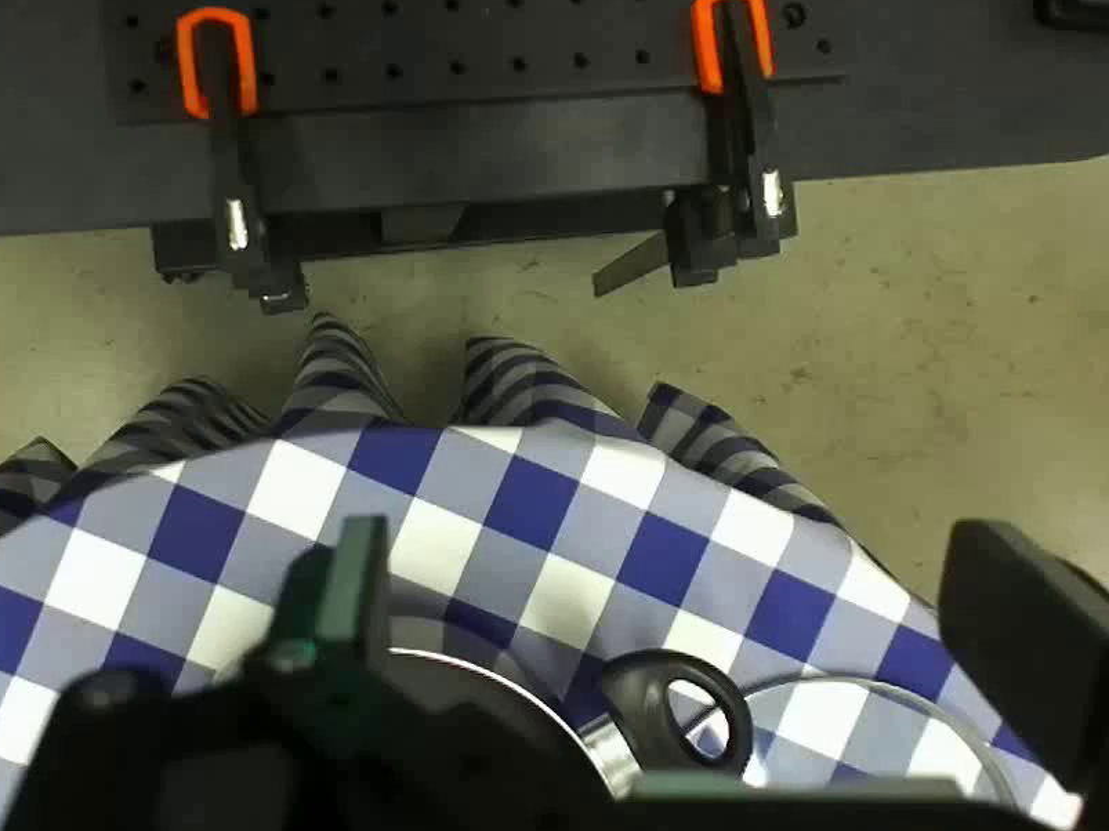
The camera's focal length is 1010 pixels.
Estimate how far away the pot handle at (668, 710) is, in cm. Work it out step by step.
Physical size ≈ 7.4 cm
Opposite edges: (610, 706), (750, 717)
Size in the image = √((750 - 610)² + (717 - 706)²) = 140 px
Depth = focal length × physical size / size in the image = 1010 × 7.4 / 140 = 53.4 cm
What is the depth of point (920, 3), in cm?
43.5
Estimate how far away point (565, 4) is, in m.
0.418
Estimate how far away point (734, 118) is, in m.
0.422
